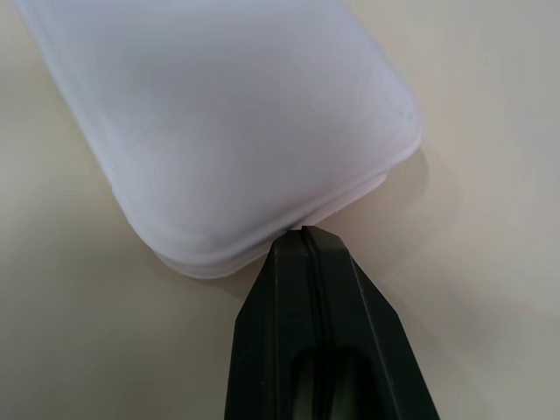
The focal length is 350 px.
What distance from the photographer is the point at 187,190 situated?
0.263 ft

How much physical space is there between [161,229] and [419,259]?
0.269ft

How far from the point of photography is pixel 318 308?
0.062 meters

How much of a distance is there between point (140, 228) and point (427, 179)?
0.322 ft

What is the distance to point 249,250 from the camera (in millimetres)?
84

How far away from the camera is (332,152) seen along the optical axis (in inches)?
3.36

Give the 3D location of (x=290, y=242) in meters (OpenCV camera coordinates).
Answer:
(0.003, 0.007, 0.071)

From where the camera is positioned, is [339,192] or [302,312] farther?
[339,192]

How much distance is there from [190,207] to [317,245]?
0.100 feet

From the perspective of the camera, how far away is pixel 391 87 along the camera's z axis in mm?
99

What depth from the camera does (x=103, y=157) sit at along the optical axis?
88mm

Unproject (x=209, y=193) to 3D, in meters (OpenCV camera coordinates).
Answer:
(-0.015, -0.004, 0.079)

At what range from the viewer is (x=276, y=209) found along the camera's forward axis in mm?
78

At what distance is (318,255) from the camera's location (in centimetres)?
7.0

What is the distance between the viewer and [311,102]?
0.090 metres

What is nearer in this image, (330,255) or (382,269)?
(330,255)

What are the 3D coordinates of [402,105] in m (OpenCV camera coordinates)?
(0.037, -0.030, 0.099)

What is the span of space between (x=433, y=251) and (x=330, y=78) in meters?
0.067

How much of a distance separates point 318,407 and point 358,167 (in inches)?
2.10

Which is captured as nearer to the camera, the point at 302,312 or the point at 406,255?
the point at 302,312
